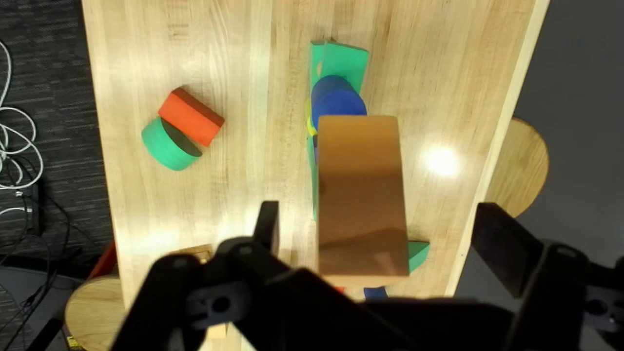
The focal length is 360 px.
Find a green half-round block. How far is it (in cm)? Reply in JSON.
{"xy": [172, 149], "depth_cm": 48.1}
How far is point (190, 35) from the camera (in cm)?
46.2
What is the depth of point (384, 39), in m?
0.479
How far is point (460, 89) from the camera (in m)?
0.518
